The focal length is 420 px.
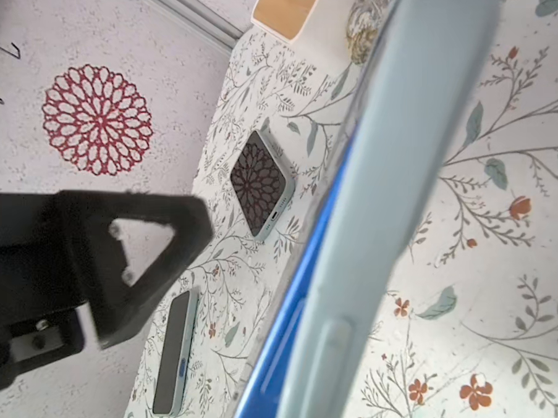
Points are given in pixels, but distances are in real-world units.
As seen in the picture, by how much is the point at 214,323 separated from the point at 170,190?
359 mm

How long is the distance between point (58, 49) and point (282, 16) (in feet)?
1.430

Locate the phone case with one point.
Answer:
(402, 146)

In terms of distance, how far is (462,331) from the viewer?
0.726 ft

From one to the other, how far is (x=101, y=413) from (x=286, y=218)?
1.720ft

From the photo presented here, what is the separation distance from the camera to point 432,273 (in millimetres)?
251

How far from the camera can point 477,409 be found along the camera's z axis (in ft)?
0.654

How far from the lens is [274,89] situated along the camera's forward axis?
56.1 cm

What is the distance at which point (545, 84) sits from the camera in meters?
0.236

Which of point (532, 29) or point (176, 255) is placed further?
point (532, 29)

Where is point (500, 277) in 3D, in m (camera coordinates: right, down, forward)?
(0.117, 0.035, 0.216)

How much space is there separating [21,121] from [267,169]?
0.438 meters

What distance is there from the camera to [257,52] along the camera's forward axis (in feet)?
2.171

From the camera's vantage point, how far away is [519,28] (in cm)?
26.6

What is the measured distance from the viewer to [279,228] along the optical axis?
0.429m

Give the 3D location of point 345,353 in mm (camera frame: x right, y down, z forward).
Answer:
(11, 22, 65)

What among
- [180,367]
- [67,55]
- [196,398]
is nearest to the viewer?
[196,398]

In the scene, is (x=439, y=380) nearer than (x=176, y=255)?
No
